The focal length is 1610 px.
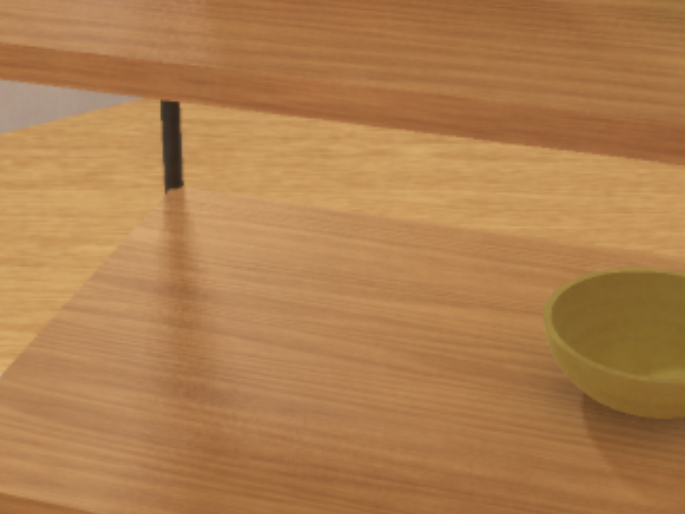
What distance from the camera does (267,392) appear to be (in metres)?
0.64

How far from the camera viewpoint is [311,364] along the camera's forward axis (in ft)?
2.15

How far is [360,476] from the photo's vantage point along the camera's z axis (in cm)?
59.0

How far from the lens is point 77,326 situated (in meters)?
0.68
